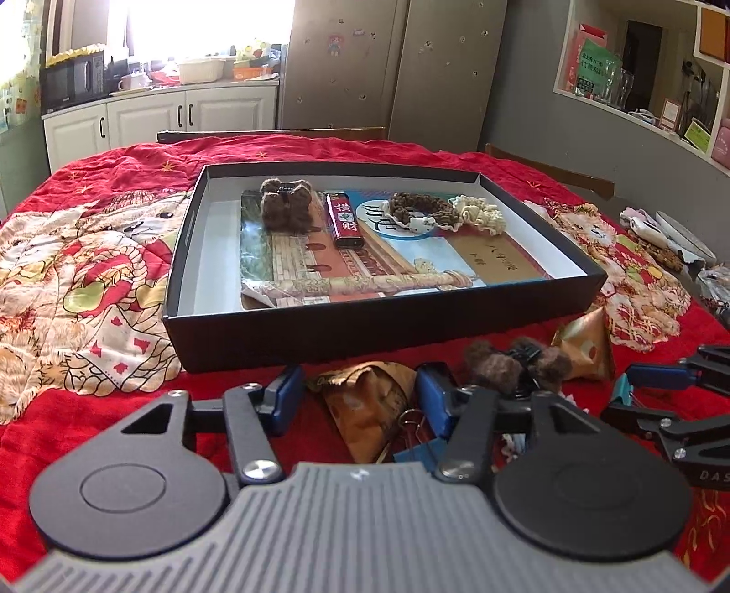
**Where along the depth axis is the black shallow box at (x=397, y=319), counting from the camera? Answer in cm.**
The black shallow box at (x=397, y=319) sits about 17.9 cm away.

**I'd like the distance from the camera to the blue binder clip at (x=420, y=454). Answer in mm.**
Roughly 139 mm.

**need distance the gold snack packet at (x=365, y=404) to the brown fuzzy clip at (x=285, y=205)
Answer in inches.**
My estimate is 7.2 in.

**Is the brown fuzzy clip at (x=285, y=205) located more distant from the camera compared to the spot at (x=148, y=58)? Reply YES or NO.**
NO

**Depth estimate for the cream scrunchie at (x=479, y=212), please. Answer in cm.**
About 31.3 cm from the camera.

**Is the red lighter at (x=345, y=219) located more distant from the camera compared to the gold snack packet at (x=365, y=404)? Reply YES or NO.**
YES

